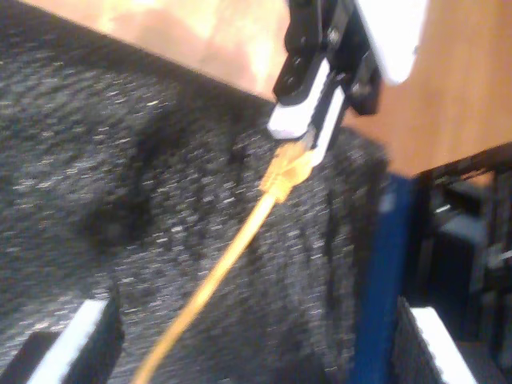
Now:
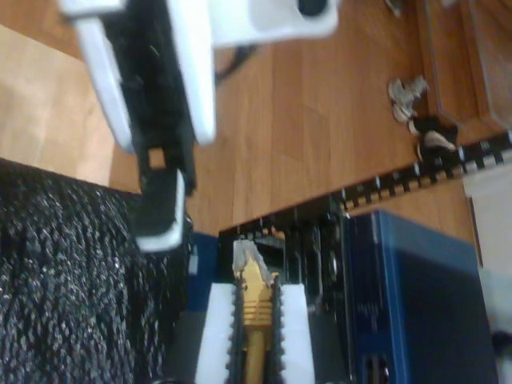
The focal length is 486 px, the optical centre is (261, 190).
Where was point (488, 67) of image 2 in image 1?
out of view
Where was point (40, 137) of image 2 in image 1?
[259, 75]
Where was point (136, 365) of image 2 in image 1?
[329, 280]
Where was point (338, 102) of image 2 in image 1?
out of view
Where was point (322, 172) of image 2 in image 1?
out of view
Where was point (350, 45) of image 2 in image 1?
out of view
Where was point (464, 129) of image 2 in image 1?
out of view
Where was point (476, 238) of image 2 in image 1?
out of view
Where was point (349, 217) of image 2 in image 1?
out of view
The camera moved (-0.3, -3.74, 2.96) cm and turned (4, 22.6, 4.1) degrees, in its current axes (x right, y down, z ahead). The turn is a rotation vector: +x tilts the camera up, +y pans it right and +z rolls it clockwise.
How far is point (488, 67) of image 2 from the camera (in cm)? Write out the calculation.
In image 1: out of view, so can't triangulate
Depth by eye ~ 275.4 cm
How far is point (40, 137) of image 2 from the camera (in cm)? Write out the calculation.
In image 1: (259, 75)
Lens distortion: small
With the camera's turn undone = (259, 75) rotated by (-4, -22.6, -4.1) degrees = (50, 110)
Parallax in y = 110 - 137 = -27 px
Pixels from centre = 110 - 190 = -80 px
Depth = (focal length * move down - pixels from centre * move ahead) / parallax = (486 * (-3.74) - (-80) * 2.96) / (-27) = (-1817.64 - (-236.8)) / (-27) = -1580.84 / (-27) = 58.5 cm
